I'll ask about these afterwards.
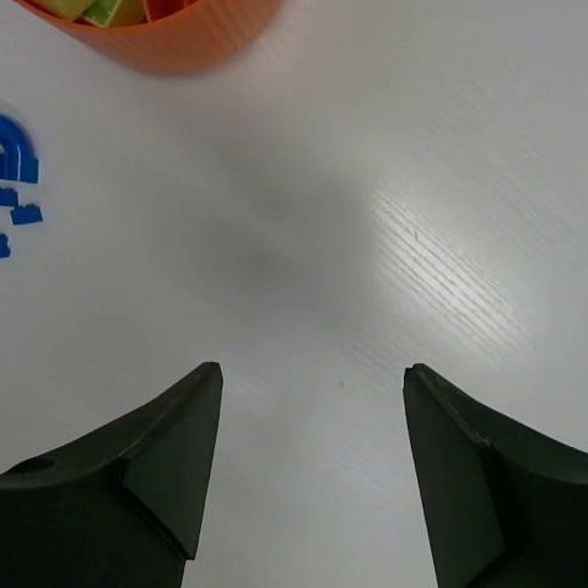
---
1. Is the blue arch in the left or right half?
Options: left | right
left
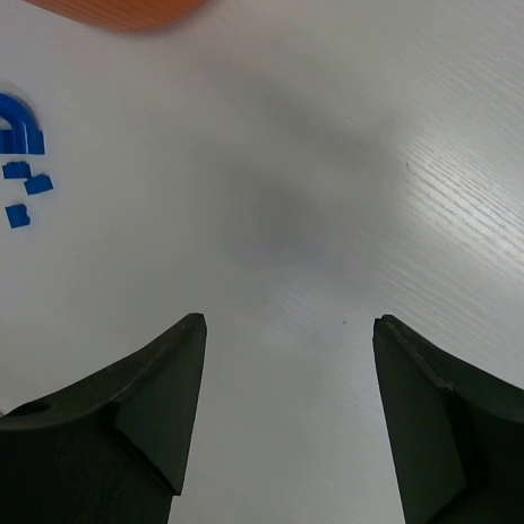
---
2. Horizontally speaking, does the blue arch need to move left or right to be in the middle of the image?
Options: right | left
right
